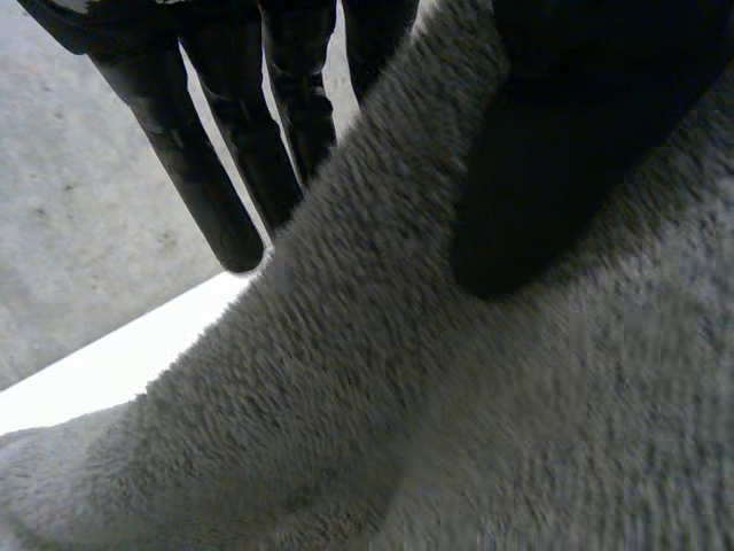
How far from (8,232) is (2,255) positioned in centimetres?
2.4

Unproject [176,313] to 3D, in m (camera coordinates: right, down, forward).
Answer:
(-0.225, 0.040, 0.525)

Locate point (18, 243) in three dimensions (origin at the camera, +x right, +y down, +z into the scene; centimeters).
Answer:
(-36.5, -3.7, 46.6)

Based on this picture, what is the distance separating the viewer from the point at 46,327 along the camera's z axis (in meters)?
0.48

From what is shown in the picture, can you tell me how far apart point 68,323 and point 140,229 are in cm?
13.7

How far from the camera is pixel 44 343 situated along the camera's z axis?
48.3 cm

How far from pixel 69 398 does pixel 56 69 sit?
1.183 ft

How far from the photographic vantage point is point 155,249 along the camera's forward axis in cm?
57.1

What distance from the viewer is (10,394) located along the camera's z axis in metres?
0.44

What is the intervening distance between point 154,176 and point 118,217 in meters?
0.07

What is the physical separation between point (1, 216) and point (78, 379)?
0.628 ft

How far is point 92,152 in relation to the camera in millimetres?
518

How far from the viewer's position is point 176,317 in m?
0.52

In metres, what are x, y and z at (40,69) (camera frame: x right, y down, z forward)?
(-0.352, -0.226, 0.480)

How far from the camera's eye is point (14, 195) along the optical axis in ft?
1.52

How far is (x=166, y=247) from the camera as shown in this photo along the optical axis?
1.911ft

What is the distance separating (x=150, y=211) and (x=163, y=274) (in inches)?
3.21

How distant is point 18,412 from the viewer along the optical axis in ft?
1.27
